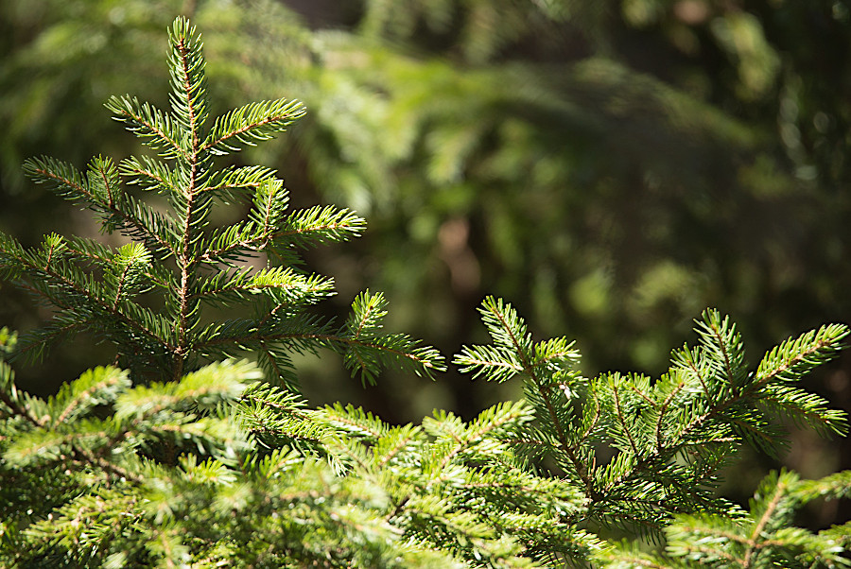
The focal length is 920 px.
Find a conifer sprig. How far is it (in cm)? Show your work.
Location: (193, 252)
Edge pixels: (26, 162), (431, 373)
Apparent span = √((431 - 26)² + (373 - 162)²) = 457 px
True span ≈ 30.0 cm
Distance = focal length × true span / apparent span = 920 × 30.0 / 457 = 60.4 cm
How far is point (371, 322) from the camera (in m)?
0.622
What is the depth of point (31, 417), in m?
0.505
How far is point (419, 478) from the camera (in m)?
0.568
